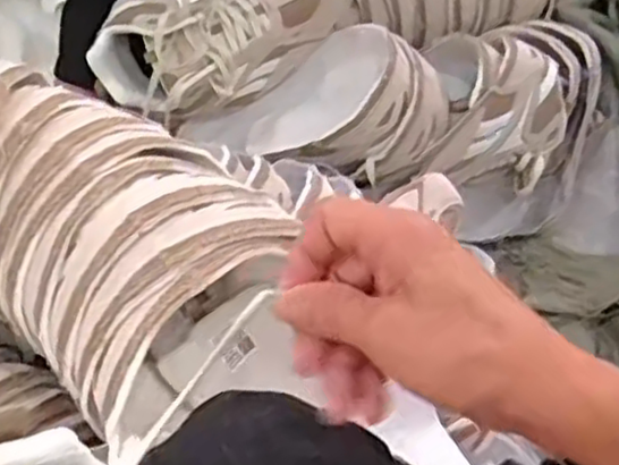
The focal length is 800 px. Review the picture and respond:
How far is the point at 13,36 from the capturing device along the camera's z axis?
40.53 inches

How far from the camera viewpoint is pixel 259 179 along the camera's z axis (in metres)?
0.671

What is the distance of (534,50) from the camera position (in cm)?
88.2

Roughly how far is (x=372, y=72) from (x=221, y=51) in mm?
186

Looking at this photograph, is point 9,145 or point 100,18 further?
point 100,18

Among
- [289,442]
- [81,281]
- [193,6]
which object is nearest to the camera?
[289,442]

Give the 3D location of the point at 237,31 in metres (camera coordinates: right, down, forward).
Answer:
(-0.076, -0.212, 0.827)

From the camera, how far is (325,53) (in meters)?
0.885

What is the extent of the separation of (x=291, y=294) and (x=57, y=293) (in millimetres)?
176

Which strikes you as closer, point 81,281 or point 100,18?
point 81,281

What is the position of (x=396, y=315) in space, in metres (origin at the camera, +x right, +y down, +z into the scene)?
(0.031, 0.029, 0.284)

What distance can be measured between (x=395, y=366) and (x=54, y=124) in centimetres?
30.3

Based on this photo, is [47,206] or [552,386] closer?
[552,386]

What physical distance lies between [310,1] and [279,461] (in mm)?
606

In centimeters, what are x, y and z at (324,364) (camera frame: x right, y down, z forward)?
(0.6, 5.4, 33.0)

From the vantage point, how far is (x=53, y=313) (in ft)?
1.428

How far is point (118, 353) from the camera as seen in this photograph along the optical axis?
0.402 m

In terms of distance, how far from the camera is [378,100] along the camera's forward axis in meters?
0.794

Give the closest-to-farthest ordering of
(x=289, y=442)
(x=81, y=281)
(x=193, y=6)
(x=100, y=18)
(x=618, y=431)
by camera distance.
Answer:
(x=618, y=431) → (x=289, y=442) → (x=81, y=281) → (x=193, y=6) → (x=100, y=18)

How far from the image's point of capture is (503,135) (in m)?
0.864

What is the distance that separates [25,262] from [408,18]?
2.036 ft

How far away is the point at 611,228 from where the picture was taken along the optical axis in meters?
0.929
